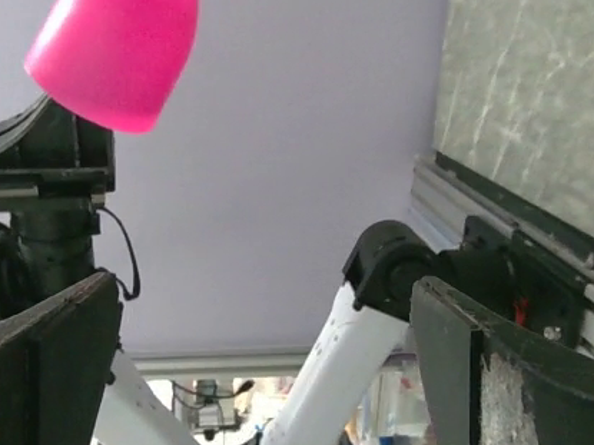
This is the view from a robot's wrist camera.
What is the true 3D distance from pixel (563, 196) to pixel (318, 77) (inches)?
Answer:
14.6 inches.
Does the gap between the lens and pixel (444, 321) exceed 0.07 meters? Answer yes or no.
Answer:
Yes.
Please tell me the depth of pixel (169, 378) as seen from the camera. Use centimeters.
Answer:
81.0 centimeters.
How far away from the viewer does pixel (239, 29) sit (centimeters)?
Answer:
69.3 centimeters.
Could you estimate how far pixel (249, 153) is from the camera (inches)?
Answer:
29.3 inches.
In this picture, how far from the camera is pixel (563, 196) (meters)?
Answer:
0.446 meters.
